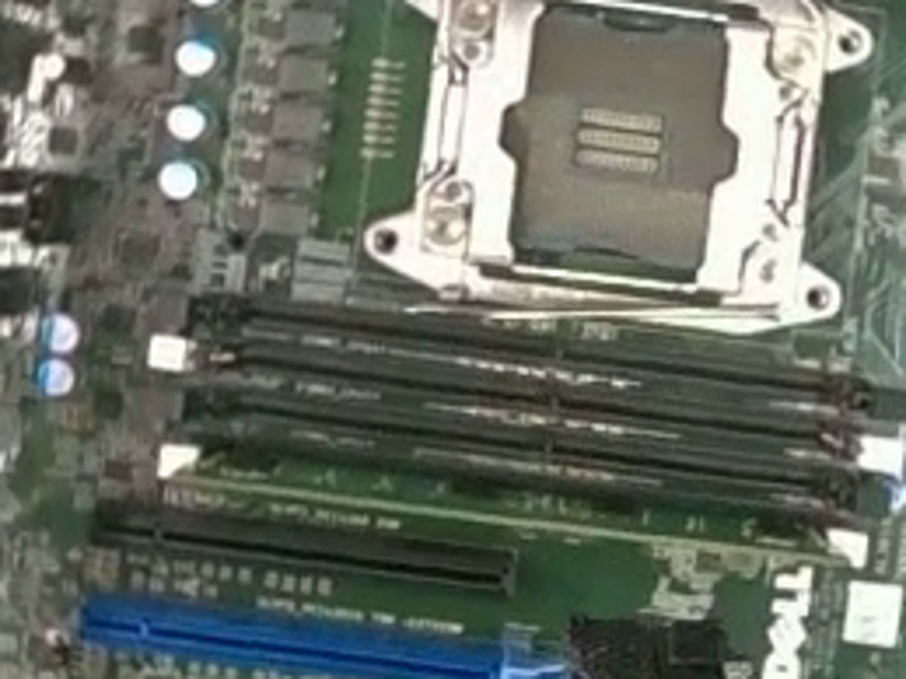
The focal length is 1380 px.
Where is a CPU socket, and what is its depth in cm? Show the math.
Position in the image: (624, 117)
Edges: (428, 126), (814, 160)
Size in the image = sqrt((814 - 428)^2 + (160 - 126)^2) = 387 px
True size: about 8.4 cm
Depth = focal length * true size / size in the image = 1380 * 8.4 / 387 = 30.0 cm
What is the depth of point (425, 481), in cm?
29.9
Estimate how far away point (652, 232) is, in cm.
29.9
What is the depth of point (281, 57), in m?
0.30
